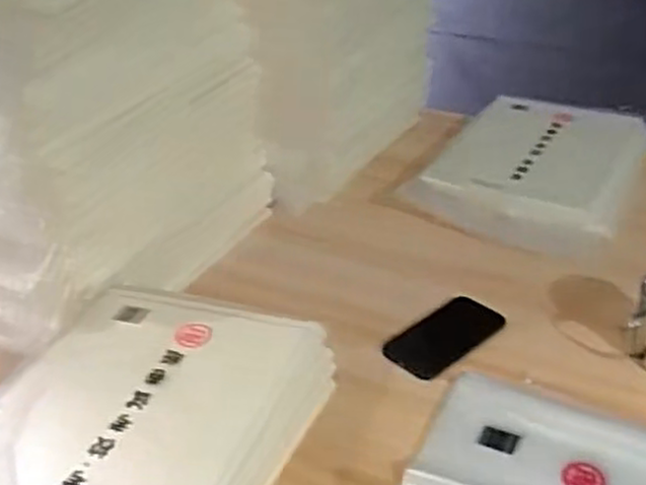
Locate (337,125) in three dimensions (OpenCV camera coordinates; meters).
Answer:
(0.023, -0.189, 1.196)

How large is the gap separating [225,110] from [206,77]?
0.058 m

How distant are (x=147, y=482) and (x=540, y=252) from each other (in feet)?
2.077

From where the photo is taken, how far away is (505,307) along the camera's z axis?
0.947 m

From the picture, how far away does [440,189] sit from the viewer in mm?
1152

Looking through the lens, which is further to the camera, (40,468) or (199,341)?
(199,341)

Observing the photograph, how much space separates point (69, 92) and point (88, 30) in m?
0.069

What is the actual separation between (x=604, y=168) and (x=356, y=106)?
0.405m

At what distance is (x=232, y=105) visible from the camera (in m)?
1.064

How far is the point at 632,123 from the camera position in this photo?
1.282 m

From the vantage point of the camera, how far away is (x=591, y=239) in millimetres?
1037

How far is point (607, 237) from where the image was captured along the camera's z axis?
40.57 inches

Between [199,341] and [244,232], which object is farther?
[244,232]

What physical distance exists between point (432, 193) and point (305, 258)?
232mm

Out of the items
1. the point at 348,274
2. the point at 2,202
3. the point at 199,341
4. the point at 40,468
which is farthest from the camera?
the point at 348,274

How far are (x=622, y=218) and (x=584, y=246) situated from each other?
8.1cm

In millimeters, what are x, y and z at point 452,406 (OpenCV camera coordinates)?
(139, 176, 793)

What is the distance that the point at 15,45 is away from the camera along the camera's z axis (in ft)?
2.149

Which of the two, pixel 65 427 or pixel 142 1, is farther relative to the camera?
pixel 142 1

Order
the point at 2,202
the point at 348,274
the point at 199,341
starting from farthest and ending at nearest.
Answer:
the point at 348,274
the point at 199,341
the point at 2,202

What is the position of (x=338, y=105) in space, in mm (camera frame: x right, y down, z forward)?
(24, -219, 1181)

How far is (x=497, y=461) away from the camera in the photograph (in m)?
0.727

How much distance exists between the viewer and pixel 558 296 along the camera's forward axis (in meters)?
0.959
